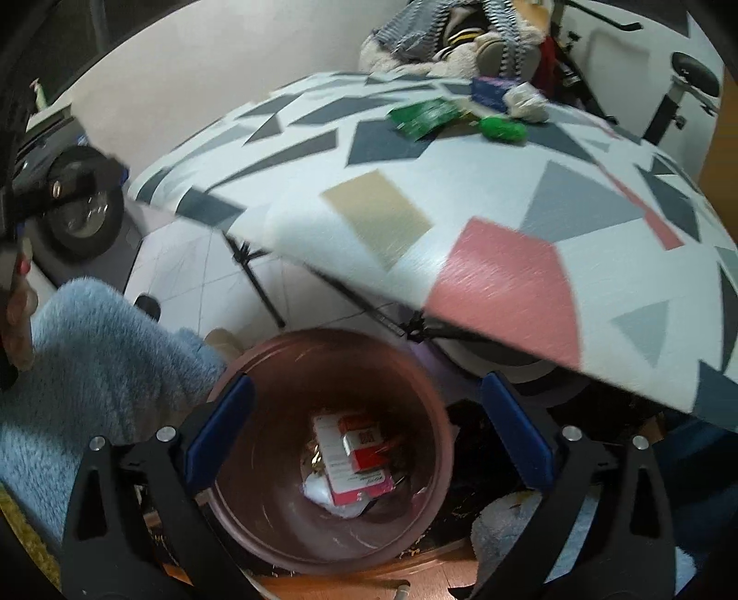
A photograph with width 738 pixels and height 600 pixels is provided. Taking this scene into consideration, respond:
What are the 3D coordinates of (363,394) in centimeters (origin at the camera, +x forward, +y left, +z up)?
(42.0, 1.0, -15.2)

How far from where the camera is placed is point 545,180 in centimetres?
18.4

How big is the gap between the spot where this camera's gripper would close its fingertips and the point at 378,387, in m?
0.259

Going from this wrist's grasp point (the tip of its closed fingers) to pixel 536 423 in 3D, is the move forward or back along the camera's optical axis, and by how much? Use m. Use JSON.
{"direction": "back", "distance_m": 0.059}

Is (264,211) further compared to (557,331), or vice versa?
(264,211)

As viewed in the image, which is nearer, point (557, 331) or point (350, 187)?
point (557, 331)

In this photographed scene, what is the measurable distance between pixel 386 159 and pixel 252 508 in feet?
1.516

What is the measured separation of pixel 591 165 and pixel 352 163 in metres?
0.248

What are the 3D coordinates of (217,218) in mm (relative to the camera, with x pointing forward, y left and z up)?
(206, 126, 64)

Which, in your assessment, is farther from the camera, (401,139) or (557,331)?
(401,139)

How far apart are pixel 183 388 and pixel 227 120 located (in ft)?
1.555

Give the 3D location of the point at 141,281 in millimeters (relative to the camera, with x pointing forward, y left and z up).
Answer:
(931, 982, 64)

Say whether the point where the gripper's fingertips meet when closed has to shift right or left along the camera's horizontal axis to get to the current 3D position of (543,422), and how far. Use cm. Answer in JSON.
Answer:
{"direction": "right", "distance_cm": 5.3}

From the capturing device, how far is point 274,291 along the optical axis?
805 millimetres

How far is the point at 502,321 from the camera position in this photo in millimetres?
125

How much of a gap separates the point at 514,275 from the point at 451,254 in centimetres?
3.5

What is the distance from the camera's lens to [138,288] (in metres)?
0.908

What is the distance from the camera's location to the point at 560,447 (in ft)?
0.195

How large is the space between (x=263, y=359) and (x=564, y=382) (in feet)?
1.474

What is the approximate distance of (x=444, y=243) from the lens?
150 mm

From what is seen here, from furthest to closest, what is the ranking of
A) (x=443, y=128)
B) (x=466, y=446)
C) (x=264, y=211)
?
(x=466, y=446) > (x=443, y=128) > (x=264, y=211)

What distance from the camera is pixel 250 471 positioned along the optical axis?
13.29 inches

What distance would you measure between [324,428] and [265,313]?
0.449 meters

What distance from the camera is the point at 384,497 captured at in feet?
1.180

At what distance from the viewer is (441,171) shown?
0.649ft

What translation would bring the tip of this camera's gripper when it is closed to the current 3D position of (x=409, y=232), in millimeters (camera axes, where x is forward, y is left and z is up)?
(29, -22, 73)

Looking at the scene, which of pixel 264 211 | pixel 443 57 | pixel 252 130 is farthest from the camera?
pixel 443 57
